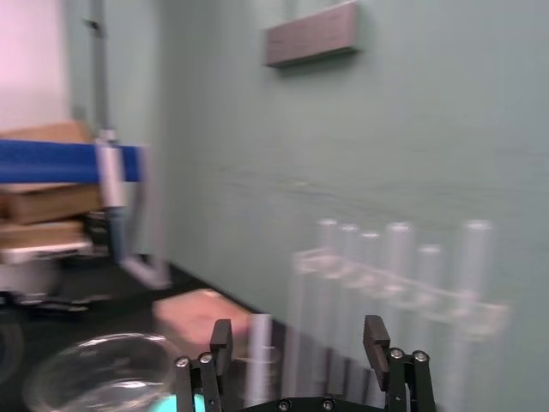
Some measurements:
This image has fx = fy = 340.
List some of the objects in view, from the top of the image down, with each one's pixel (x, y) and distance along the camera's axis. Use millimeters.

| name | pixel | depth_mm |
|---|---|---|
| cardboard box | [24, 203] | 1529 |
| cardboard box | [67, 232] | 1578 |
| clear test tube | [473, 256] | 211 |
| cardboard box | [189, 319] | 448 |
| clear test tube rack | [470, 320] | 214 |
| clear glass bowl | [119, 372] | 284 |

